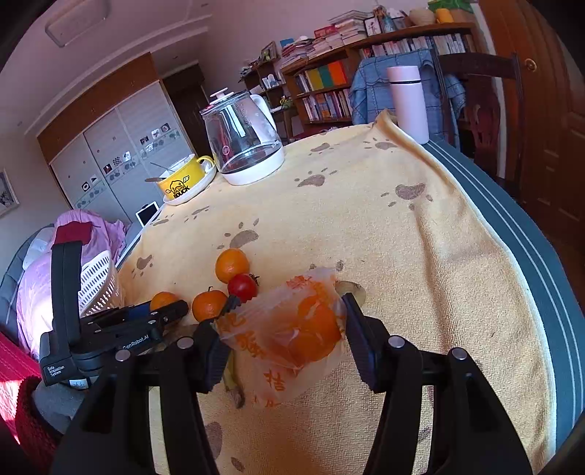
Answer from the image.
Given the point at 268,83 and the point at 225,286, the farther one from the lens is the point at 268,83.
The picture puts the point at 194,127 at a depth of 451.1cm.
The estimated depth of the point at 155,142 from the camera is 285.2cm.
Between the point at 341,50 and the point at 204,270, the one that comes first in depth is the point at 204,270.
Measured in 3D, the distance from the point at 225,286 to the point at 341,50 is 152.5cm.
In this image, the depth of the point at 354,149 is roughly 38.6cm.
